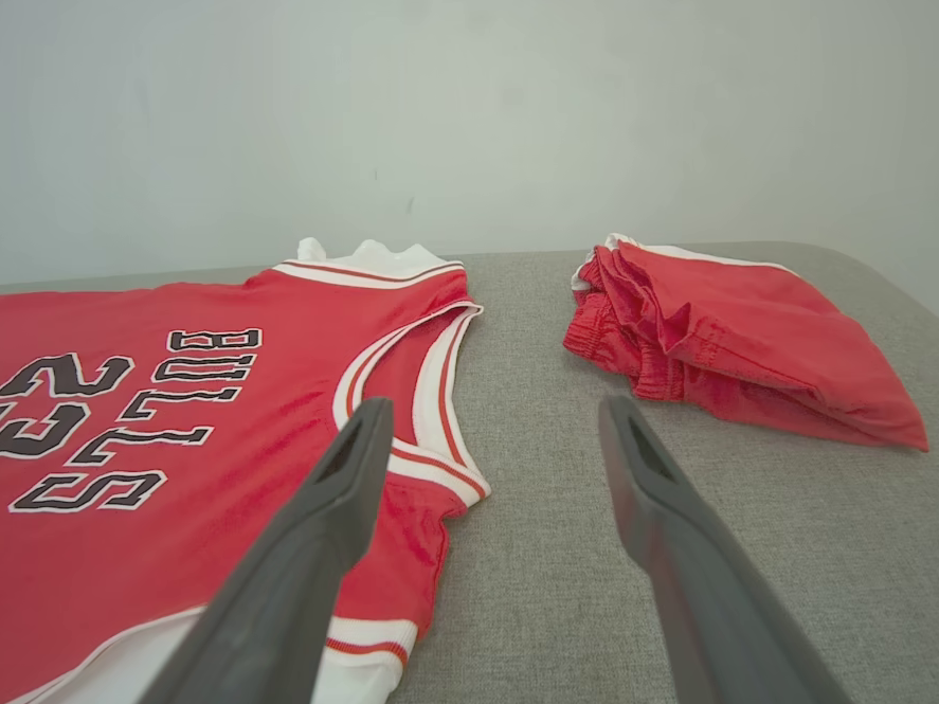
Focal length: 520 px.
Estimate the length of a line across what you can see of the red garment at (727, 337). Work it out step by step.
True span: about 16.2 cm
Edges: (577, 309), (892, 368)
Span in pixels = sqrt((892 - 577)^2 + (368 - 309)^2) = 320 px
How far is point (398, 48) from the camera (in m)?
0.500
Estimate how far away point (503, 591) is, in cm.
19.7
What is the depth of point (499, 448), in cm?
24.9
